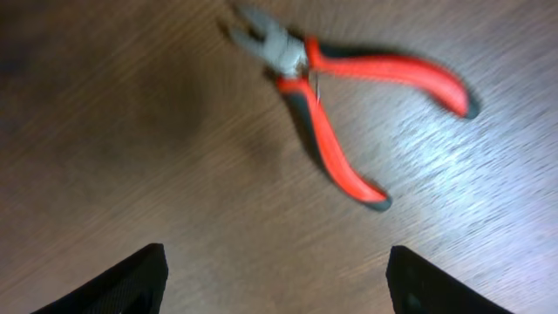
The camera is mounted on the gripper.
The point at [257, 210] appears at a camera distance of 15.0 cm.
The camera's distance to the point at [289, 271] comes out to 16.7 cm.
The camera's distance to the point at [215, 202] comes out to 14.7 cm.
